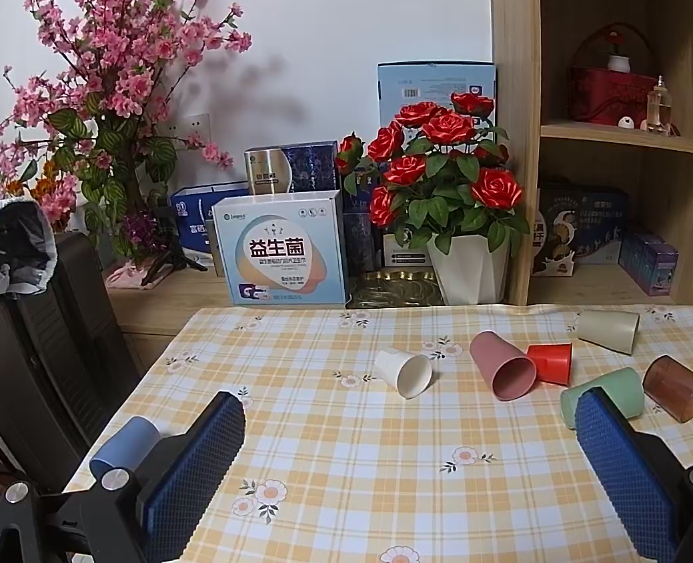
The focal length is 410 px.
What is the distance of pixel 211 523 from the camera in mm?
393

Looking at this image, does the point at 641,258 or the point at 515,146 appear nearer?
the point at 515,146

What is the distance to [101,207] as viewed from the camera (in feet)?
3.417

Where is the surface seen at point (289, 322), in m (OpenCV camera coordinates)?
(-0.110, 0.078, 0.785)

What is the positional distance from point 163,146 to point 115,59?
300 millimetres

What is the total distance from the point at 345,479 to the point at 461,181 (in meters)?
0.466

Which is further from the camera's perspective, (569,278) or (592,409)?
(569,278)

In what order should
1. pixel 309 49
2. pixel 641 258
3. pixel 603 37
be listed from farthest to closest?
1. pixel 309 49
2. pixel 641 258
3. pixel 603 37

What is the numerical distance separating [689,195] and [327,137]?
2.905 ft

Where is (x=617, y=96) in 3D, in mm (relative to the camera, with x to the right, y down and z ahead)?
(565, -402, 672)

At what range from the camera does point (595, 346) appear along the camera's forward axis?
605 millimetres

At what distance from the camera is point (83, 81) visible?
2.595 feet

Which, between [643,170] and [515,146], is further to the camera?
[643,170]

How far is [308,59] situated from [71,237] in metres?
0.711

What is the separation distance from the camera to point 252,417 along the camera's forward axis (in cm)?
55.8

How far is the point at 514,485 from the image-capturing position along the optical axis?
1.313ft

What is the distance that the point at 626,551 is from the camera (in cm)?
28.0

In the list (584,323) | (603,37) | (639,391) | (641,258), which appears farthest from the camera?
(641,258)

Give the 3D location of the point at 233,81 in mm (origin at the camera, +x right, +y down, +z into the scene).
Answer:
(-322, -532, 988)

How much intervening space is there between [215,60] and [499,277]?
3.017ft

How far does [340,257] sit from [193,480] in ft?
2.500

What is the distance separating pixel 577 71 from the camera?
71.8 cm

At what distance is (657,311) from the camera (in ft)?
2.177
